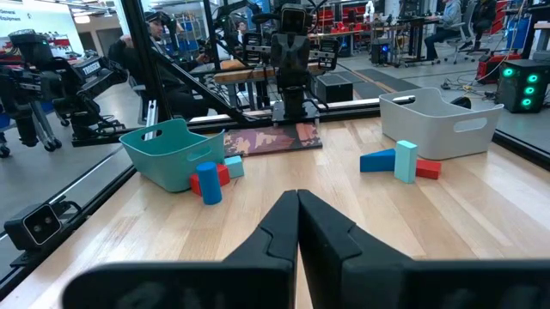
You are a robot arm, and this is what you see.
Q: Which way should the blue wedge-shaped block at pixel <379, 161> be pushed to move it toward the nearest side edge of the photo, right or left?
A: right
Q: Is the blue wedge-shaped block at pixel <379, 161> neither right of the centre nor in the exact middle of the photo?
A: no
